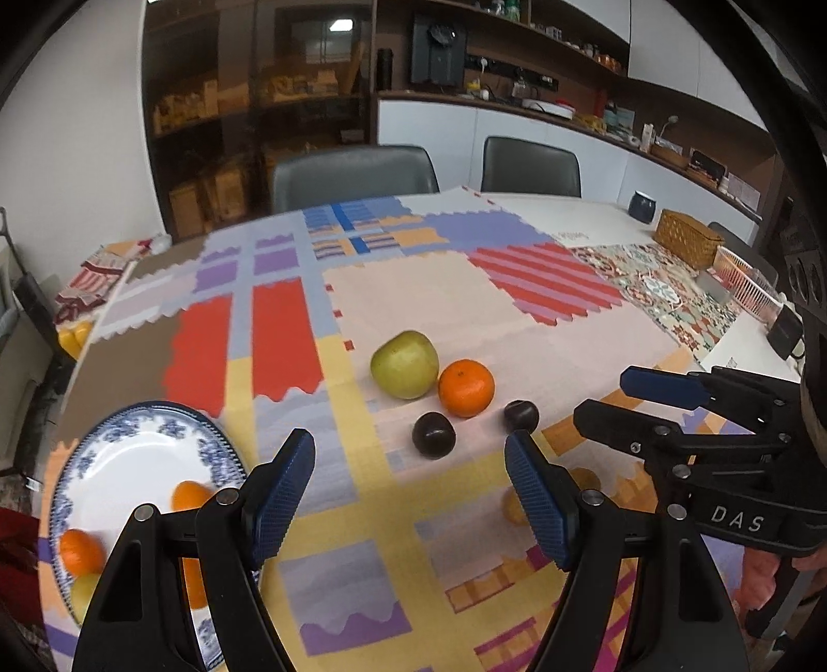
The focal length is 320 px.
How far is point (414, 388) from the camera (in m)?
0.222
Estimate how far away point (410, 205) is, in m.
0.569
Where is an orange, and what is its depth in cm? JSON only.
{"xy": [466, 383], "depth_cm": 21.5}
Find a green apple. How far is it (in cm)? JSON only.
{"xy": [406, 365], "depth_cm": 21.5}
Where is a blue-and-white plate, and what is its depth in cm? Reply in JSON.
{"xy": [150, 446], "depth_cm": 18.1}
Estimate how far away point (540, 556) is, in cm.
15.5
